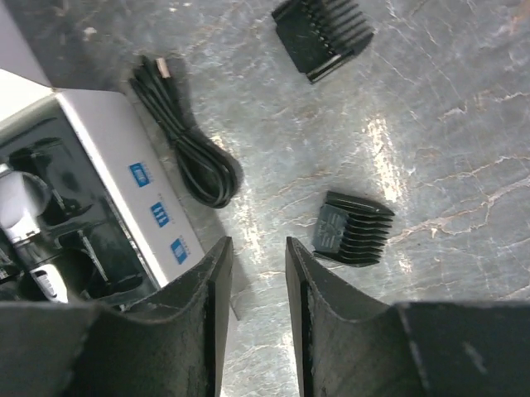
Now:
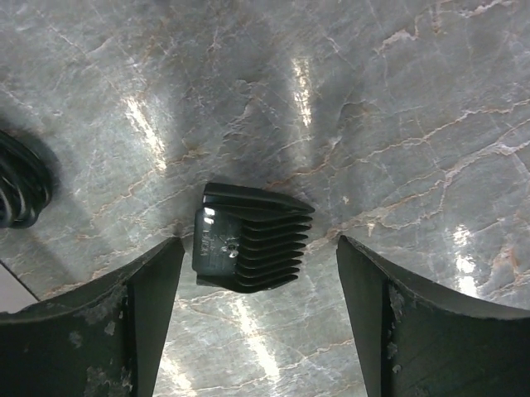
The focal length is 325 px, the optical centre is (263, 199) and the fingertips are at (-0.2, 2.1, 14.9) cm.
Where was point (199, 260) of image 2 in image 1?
[317, 240]
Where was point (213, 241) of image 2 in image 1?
[326, 228]
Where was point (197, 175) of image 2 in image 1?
[322, 186]
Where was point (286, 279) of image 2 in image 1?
[370, 261]
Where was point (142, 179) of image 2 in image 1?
[288, 186]
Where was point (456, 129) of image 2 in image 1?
[495, 168]
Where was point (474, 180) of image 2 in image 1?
[511, 204]
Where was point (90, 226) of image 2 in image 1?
[251, 213]
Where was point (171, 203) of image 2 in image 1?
[302, 202]
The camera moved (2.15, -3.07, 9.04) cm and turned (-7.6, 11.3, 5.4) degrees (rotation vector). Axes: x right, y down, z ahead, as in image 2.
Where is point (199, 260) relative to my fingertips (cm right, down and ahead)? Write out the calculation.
In image 1: (317, 240)
Lens distortion: small
Corrected for the turn = (317, 240) rotated by (7.6, -11.3, -5.4) degrees = (254, 194)
Parallax in y = 194 − 260 = -66 px
Pixels from centre = 194 − 199 = -5 px
Depth = (focal length × move down − pixels from centre × move ahead) / parallax = (325 × (-3.07) − (-5) × 9.04) / (-66) = (-997.75 − (-45.2)) / (-66) = -952.55 / (-66) = 14.4 cm
Right of the camera = (x − centre x) × depth / focal length = (199 − 263) × 14.4 / 325 = -2.8 cm
Down from the camera = (y − centre y) × depth / focal length = (260 − 199) × 14.4 / 325 = 2.7 cm
From the fingertips = (right, down, depth) − fingertips = (-2.8, 2.7, 14.4) − (-0.2, 2.1, 14.9) = (-2.6, 0.6, -0.5) cm
Between the fingers? maybe
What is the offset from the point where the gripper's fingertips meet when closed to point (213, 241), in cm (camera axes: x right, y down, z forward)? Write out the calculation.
In image 1: (326, 228)
Lens distortion: small
Corrected for the turn = (326, 228) rotated by (7.6, -11.3, -5.4) degrees = (261, 182)
Parallax in y = 182 − 241 = -59 px
Pixels from centre = 182 − 199 = -17 px
Depth = (focal length × move down − pixels from centre × move ahead) / parallax = (325 × (-3.07) − (-17) × 9.04) / (-59) = (-997.75 − (-153.68)) / (-59) = -844.07 / (-59) = 14.3 cm
Right of the camera = (x − centre x) × depth / focal length = (213 − 263) × 14.3 / 325 = -2.2 cm
Down from the camera = (y − centre y) × depth / focal length = (241 − 199) × 14.3 / 325 = 1.8 cm
From the fingertips = (right, down, depth) − fingertips = (-2.2, 1.8, 14.3) − (-0.2, 2.1, 14.9) = (-2.0, -0.3, -0.6) cm
Between the fingers? maybe
